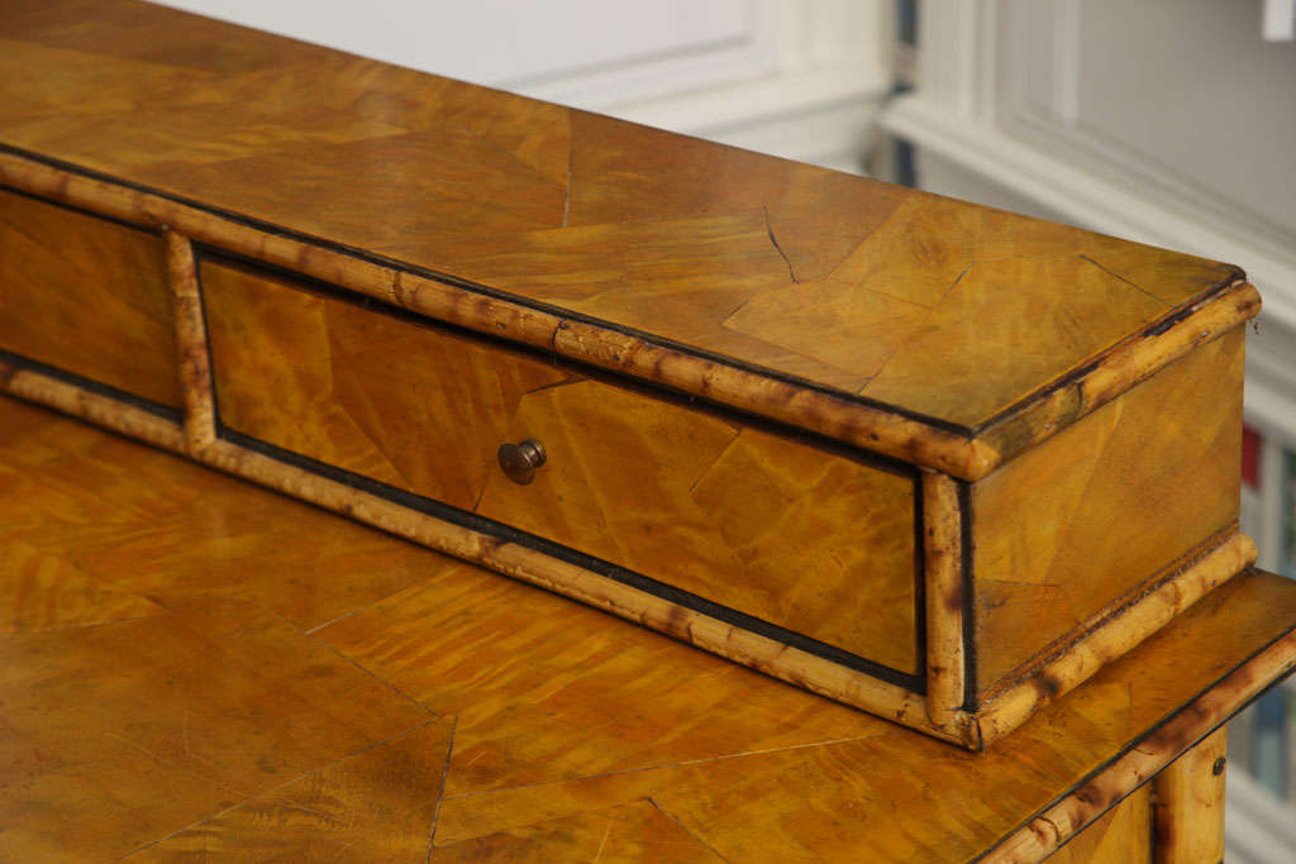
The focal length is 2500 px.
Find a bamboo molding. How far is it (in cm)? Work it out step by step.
Pixel: (1114, 635)
Opposite edges: (981, 728), (1248, 539)
Size in the image = sqrt((1248 - 981)^2 + (728 - 539)^2) = 327 px
Actual size: about 11.6 cm
Depth = focal length * actual size / size in the image = 2500 * 11.6 / 327 = 88.7 cm
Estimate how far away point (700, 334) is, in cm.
87.9
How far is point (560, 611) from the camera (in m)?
0.943
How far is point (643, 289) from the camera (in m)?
0.919
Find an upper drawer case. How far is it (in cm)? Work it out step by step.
Pixel: (590, 473)
Opposite edges: (211, 328), (916, 597)
Size in the image = sqrt((916 - 211)^2 + (597 - 328)^2) = 755 px
Actual size: about 27.9 cm
Depth = focal length * actual size / size in the image = 2500 * 27.9 / 755 = 92.4 cm
